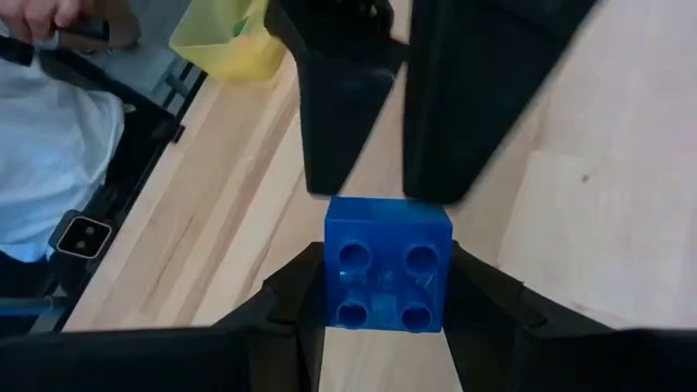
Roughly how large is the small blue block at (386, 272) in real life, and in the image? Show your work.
True size ≈ 3.3 cm
Endpoints: (384, 329), (389, 200)
Size in pixels = √((389 − 384)² + (329 − 200)²) = 129 px
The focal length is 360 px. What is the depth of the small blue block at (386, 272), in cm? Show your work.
Depth = focal length × true size ÷ size in pixels = 360 × 3.3 ÷ 129 = 9.2 cm
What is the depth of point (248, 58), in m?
0.403
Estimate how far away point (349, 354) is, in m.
0.258
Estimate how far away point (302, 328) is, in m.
0.071
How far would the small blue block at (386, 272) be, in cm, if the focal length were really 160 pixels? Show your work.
Depth = focal length × true size ÷ size in pixels = 160 × 3.3 ÷ 129 = 4.1 cm
